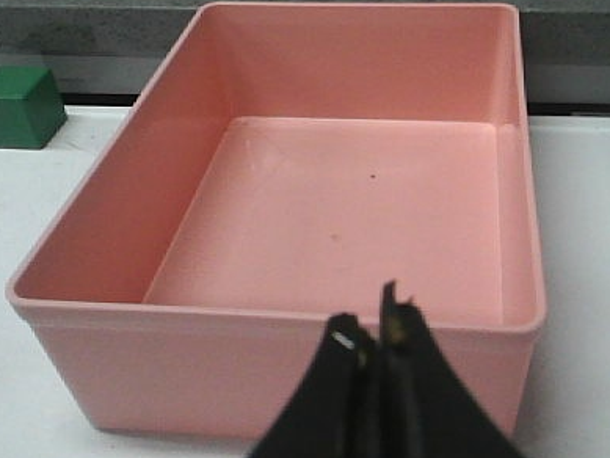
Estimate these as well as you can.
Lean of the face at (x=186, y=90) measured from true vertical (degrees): 3
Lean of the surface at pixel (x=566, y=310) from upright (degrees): 90
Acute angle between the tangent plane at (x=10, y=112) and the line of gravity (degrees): 2
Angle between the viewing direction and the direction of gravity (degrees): 49
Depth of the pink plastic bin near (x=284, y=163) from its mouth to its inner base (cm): 10.1
